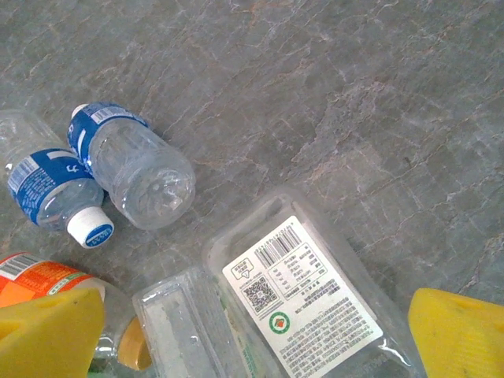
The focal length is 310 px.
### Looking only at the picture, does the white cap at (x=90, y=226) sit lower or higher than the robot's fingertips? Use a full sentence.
The white cap at (x=90, y=226) is higher in the picture.

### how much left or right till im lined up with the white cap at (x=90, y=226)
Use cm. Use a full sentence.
The lateral move that lines the hand up with the white cap at (x=90, y=226) is 13.6 centimeters left.

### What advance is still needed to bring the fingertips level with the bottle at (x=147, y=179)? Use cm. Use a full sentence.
Counting only the direction the gripper points, the bottle at (x=147, y=179) is ahead of the jaw tips by 12.6 centimeters.

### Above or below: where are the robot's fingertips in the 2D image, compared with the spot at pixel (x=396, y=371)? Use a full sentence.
In the 2D image, the robot's fingertips are above the spot at pixel (x=396, y=371).

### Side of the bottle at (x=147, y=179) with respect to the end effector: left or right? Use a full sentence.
To grasp the bottle at (x=147, y=179), the jaws have to slide left.

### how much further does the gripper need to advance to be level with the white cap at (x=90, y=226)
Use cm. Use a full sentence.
The gripper's remaining advance to be level with the white cap at (x=90, y=226) is 14.3 centimeters.

